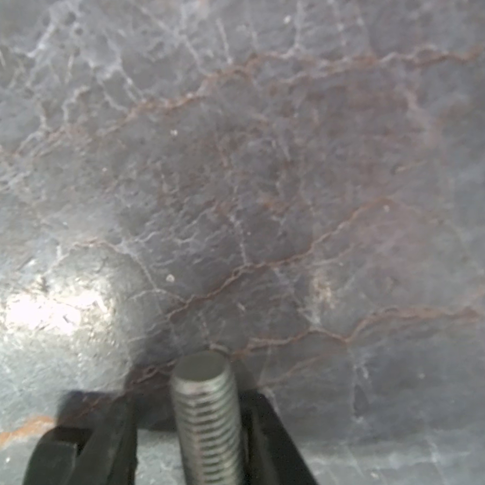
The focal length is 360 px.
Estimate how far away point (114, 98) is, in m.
0.078
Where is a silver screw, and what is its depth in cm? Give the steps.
Location: (206, 401)
Edge pixels: (181, 452), (241, 443)
Size in pixels = √((241 - 181)² + (452 - 443)²) = 61 px
Real size ≈ 1.4 cm
Depth = focal length · real size / size in pixels = 360 · 1.4 / 61 = 8.3 cm
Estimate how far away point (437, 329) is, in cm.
8.7
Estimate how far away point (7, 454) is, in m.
0.105
